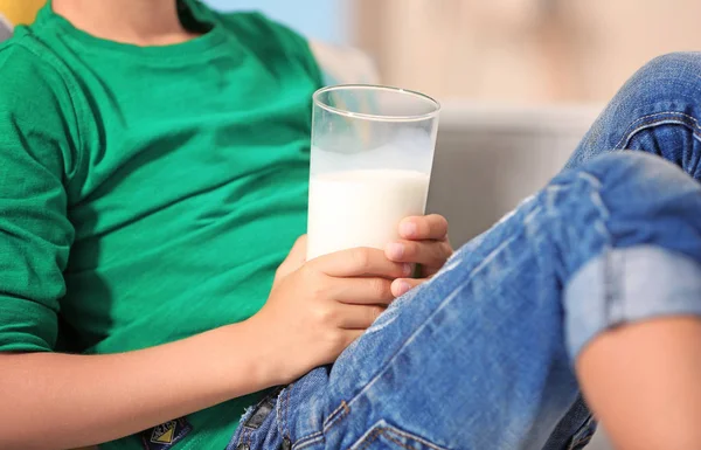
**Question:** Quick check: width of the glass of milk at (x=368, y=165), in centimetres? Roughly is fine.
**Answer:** approx. 7 centimetres

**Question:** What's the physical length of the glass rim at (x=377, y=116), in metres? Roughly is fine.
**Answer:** approx. 0.07 metres

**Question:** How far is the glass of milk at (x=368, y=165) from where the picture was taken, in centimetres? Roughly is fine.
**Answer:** approx. 72 centimetres

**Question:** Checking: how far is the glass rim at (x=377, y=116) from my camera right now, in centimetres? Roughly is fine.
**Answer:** approx. 70 centimetres

